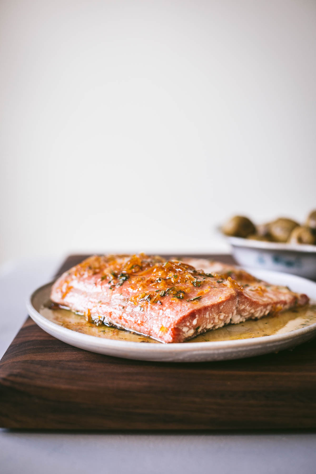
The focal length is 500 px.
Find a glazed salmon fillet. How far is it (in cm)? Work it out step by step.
Position in the image: (166, 295)
Edge pixels: (52, 289), (306, 301)
Span in pixels = sqrt((306 - 52)^2 + (301 - 289)^2) = 254 px
Real span: about 20.0 cm
Distance from the camera = focal length * real span / span in pixels = 500 * 20.0 / 254 = 39.4 cm
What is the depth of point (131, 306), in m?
0.38
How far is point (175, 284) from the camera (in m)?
0.39
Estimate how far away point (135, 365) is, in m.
0.33
